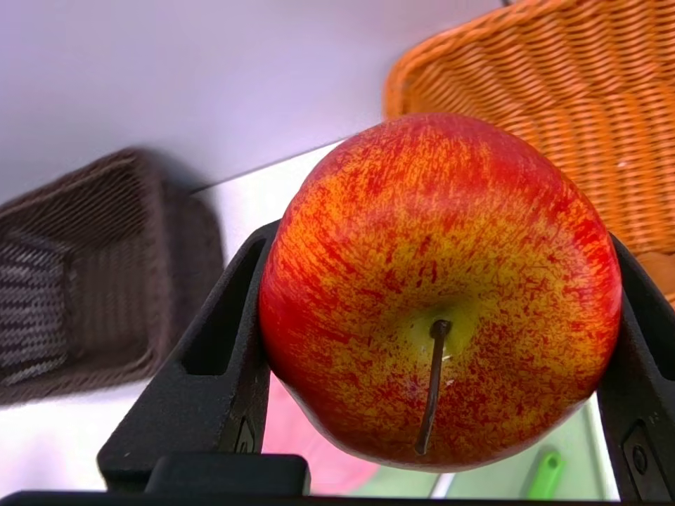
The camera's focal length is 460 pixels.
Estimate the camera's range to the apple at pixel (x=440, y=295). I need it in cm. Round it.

Looking through the camera, the apple at pixel (x=440, y=295) is about 8 centimetres away.

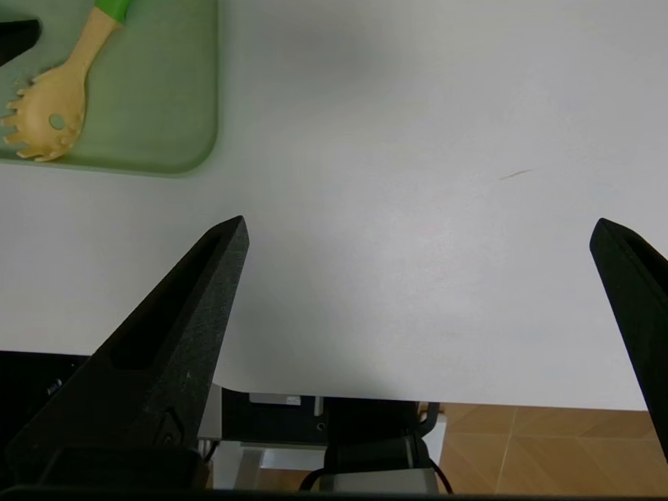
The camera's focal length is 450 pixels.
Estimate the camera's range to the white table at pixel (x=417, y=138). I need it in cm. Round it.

Looking through the camera, the white table at pixel (x=417, y=138) is about 30 centimetres away.

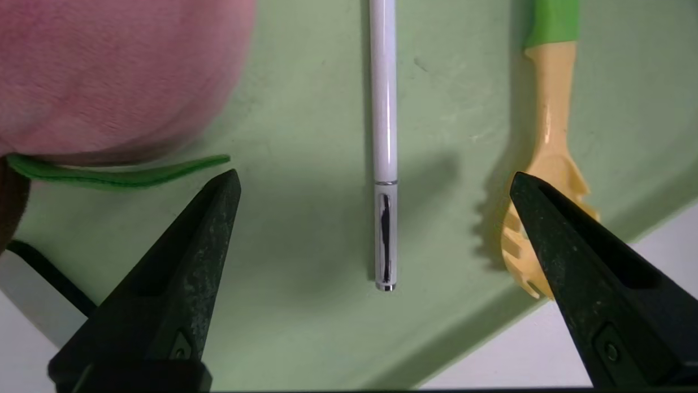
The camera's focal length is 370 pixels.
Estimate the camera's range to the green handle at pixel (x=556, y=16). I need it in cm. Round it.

Looking through the camera, the green handle at pixel (x=556, y=16) is about 12 centimetres away.

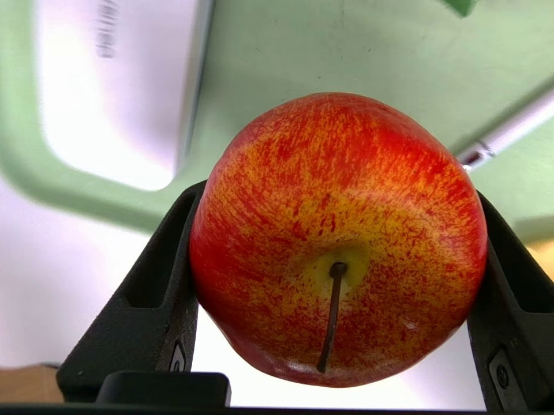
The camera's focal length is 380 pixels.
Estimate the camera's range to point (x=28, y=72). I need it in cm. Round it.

Looking through the camera, point (x=28, y=72) is about 19 centimetres away.

